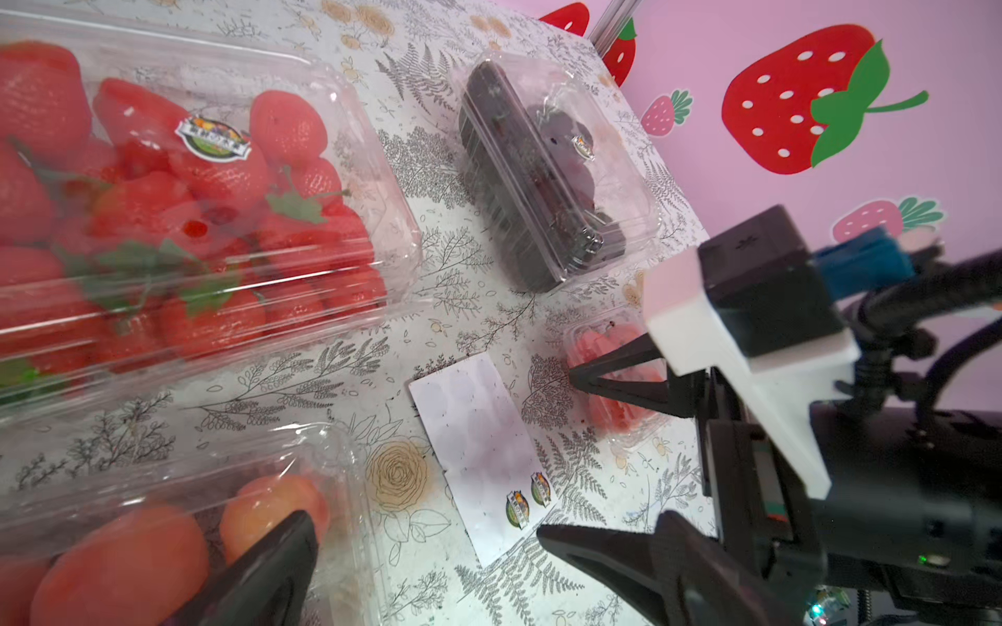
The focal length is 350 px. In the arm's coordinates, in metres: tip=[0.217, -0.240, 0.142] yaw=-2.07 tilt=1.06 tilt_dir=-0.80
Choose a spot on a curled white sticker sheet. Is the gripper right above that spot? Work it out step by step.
Curled white sticker sheet: pixel (481, 442)
Spot straight below the gripper: (380, 528)
Gap right in the picture ~ 0.062 m
Gap up in the picture ~ 0.050 m
Picture right, in the arm's axes = (cos(yaw), sin(yaw)) = (cos(-2.07), sin(-2.07)) = (-0.479, -0.878)
Picture up, in the arm's axes = (-sin(yaw), cos(yaw)) = (0.878, -0.479)
Move = gap right * picture right + gap up * picture up = 0.062 * (-0.479, -0.878) + 0.050 * (0.878, -0.479) = (0.014, -0.078) m
Goal = tip + move = (0.217, -0.240) + (0.014, -0.078) = (0.231, -0.318) m
Length of the move = sqrt(0.014**2 + (-0.078)**2) = 0.079 m
Lined up (within 0.02 m)? 0.079 >= 0.02, so no
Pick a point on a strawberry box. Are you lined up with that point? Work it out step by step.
Strawberry box: pixel (210, 233)
Spot straight below the gripper: (380, 528)
Gap right in the picture ~ -0.106 m
Gap up in the picture ~ 0.109 m
Picture right, in the arm's axes = (cos(yaw), sin(yaw)) = (cos(-2.07), sin(-2.07)) = (-0.479, -0.878)
Picture up, in the arm's axes = (-sin(yaw), cos(yaw)) = (0.878, -0.479)
Move = gap right * picture right + gap up * picture up = -0.106 * (-0.479, -0.878) + 0.109 * (0.878, -0.479) = (0.146, 0.041) m
Goal = tip + move = (0.217, -0.240) + (0.146, 0.041) = (0.363, -0.199) m
Length of the move = sqrt(0.146**2 + 0.041**2) = 0.152 m
Lined up (within 0.02 m)? 0.152 >= 0.02, so no
